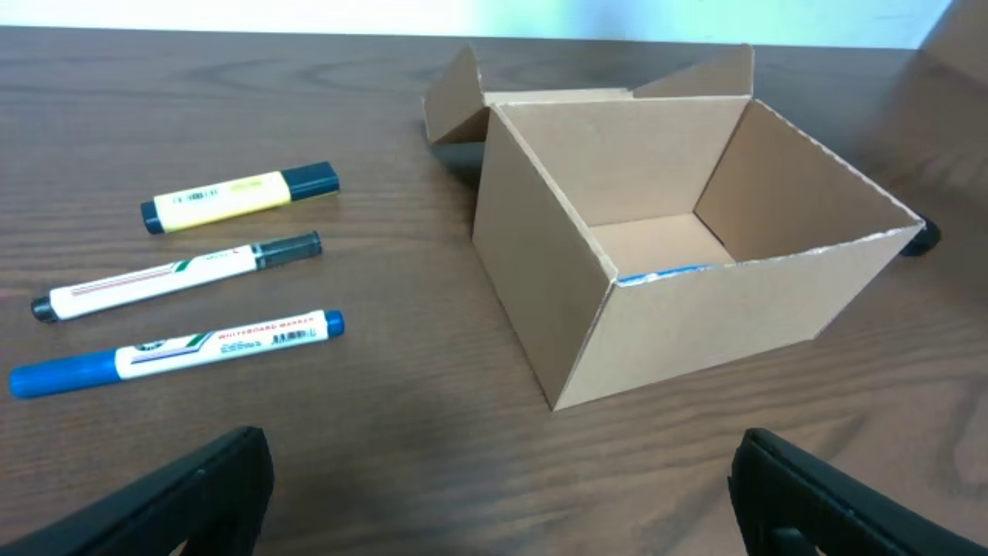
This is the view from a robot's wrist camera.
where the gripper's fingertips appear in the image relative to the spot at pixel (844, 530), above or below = above
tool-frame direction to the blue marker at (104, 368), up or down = down
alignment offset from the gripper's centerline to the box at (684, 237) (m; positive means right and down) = [0.141, 0.066]
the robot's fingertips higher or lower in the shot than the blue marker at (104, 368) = lower
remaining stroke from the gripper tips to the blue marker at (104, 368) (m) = 0.112
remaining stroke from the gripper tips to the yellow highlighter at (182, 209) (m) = 0.215
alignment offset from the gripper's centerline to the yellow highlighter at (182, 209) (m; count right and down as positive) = [-0.189, 0.022]
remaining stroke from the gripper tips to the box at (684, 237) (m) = 0.283
